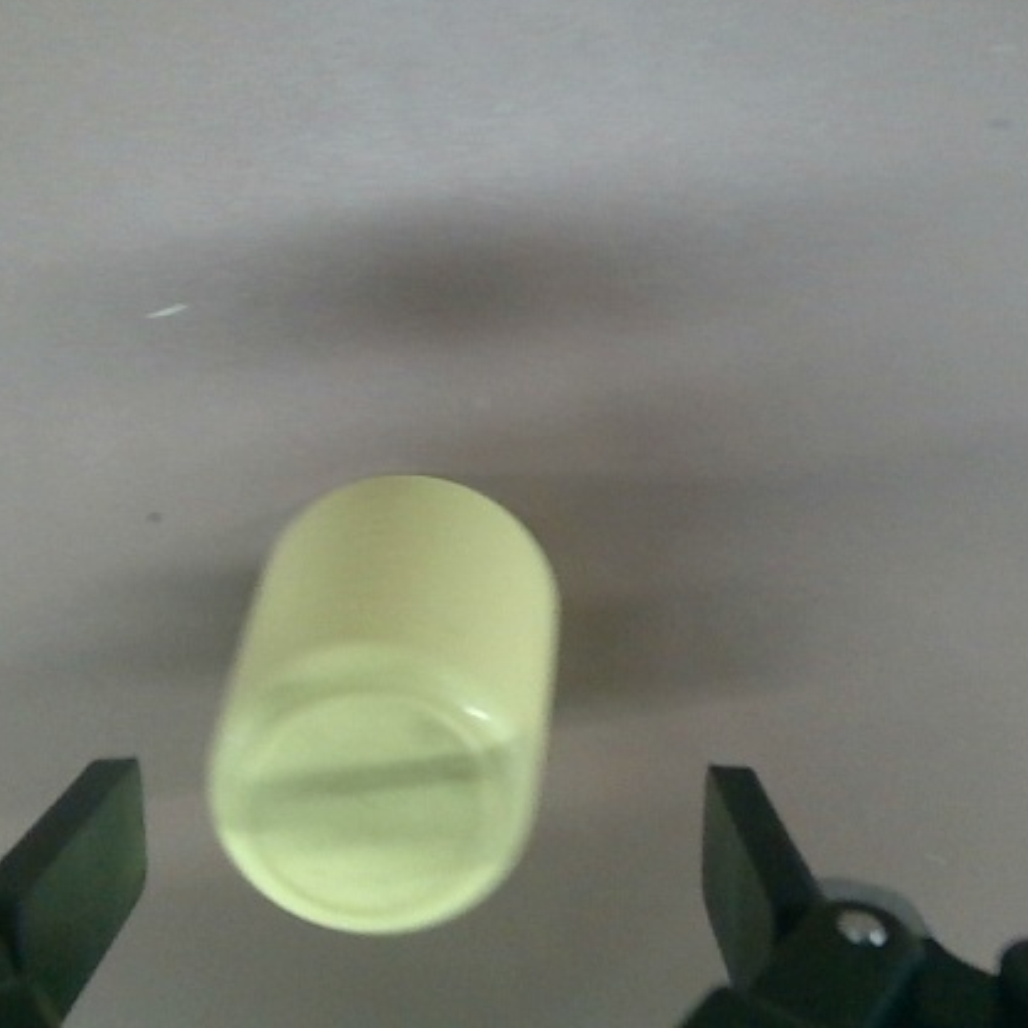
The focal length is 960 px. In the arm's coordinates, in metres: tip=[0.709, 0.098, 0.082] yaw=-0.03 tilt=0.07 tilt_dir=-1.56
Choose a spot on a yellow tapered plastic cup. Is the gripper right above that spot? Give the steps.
Yellow tapered plastic cup: pixel (378, 750)
Going straight down, the gripper lands at: (433, 787)
Error right in the image ~ -0.008 m
Error up in the image ~ 0.009 m
Image right, in the arm's axes = (cos(yaw), sin(yaw)) = (cos(-0.03), sin(-0.03)) = (1.000, -0.030)
Image up, in the arm's axes = (-sin(yaw), cos(yaw)) = (0.030, 1.000)
Move = error right * image right + error up * image up = -0.008 * (1.000, -0.030) + 0.009 * (0.030, 1.000) = (-0.008, 0.009) m
New position = tip + move = (0.709, 0.098) + (-0.008, 0.009) = (0.701, 0.107) m
Distance to move = sqrt((-0.008)**2 + 0.009**2) = 0.012 m
Lined up (within 0.02 m)? 0.012 < 0.02, so yes
